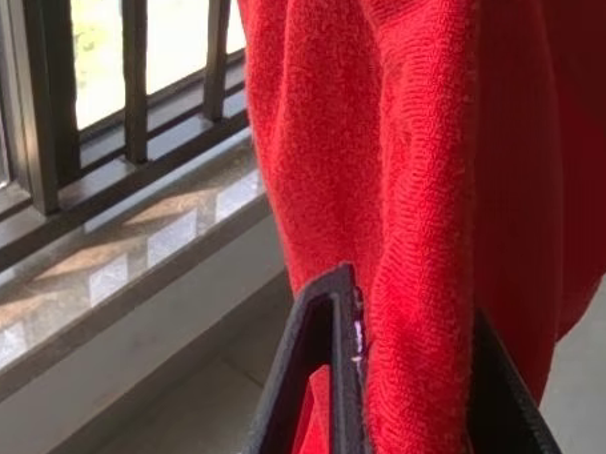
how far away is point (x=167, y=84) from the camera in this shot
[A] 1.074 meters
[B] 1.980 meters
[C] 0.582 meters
A

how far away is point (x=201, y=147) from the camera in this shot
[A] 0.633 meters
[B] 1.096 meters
B

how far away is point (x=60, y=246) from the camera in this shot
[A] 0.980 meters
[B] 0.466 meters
A

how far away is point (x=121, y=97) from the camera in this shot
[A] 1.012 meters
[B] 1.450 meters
A

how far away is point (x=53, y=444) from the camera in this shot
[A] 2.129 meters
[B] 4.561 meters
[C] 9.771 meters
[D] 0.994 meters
D

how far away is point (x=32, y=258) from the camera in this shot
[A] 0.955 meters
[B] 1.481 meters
A

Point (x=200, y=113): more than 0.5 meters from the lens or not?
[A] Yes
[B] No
A

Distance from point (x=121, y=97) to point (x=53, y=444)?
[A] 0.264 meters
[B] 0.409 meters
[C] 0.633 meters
B

